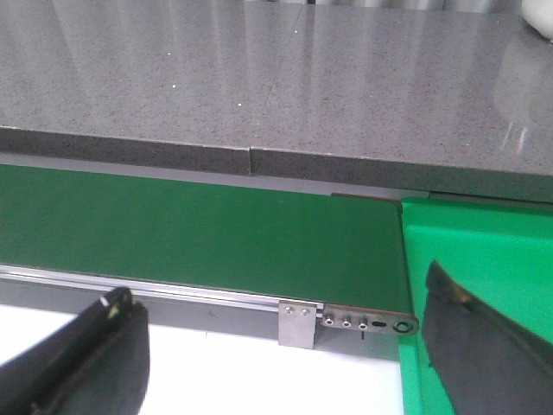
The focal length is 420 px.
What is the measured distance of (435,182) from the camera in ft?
1.67

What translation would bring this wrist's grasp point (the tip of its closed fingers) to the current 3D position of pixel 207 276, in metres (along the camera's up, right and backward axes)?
(-0.041, -0.064, -0.278)

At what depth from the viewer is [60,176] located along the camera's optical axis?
50.2 cm

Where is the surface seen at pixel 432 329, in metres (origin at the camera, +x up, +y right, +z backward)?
(-0.034, 0.041, -0.110)

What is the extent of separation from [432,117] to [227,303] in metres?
0.38

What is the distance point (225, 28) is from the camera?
2.796 ft

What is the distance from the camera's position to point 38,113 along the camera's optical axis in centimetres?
57.7

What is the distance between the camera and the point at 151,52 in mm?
753

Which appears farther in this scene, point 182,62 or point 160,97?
point 182,62

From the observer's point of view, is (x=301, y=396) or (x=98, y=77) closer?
(x=301, y=396)

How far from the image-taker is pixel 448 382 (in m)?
0.10

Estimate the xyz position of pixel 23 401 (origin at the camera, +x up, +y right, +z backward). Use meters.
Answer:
(-0.031, -0.039, -0.066)

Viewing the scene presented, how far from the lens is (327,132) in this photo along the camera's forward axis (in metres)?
0.55

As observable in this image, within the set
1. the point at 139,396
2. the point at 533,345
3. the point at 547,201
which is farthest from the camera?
the point at 547,201

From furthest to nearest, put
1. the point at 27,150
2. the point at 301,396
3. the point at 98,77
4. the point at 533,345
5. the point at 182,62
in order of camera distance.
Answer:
the point at 182,62 → the point at 98,77 → the point at 27,150 → the point at 301,396 → the point at 533,345

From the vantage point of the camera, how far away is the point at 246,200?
475 mm

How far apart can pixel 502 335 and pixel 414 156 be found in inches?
17.58

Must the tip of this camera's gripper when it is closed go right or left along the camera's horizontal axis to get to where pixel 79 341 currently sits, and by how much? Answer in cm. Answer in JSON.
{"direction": "left", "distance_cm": 4.1}

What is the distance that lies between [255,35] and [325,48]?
5.66 inches

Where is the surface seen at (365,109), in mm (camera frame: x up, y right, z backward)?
(124, 129, -599)

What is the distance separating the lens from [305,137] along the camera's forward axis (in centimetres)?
53.8

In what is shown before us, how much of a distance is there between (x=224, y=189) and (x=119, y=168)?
16.7 centimetres

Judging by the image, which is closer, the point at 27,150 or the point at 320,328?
the point at 320,328

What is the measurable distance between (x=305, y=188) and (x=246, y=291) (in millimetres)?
200

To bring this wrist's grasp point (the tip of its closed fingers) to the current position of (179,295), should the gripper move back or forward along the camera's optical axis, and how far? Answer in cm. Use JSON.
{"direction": "forward", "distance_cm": 27.3}

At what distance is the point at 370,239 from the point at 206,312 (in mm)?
186

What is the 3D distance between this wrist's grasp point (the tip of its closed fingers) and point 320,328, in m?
0.34
